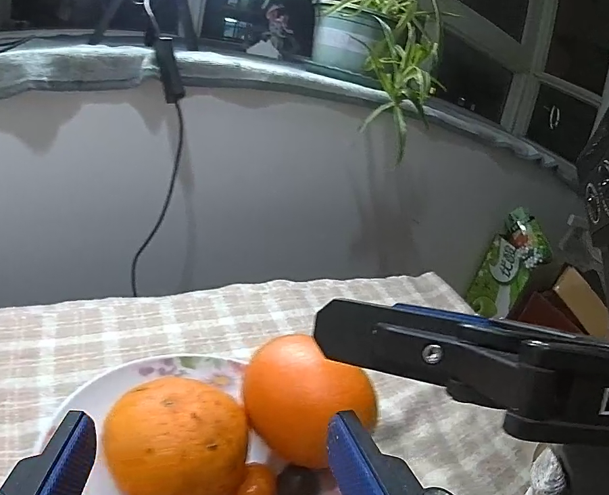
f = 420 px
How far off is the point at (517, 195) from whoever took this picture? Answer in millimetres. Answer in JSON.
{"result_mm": 832}
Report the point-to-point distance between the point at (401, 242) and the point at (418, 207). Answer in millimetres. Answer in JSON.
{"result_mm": 69}
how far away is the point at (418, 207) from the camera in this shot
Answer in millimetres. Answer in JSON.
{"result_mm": 698}
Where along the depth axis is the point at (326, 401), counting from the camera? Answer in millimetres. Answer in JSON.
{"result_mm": 186}
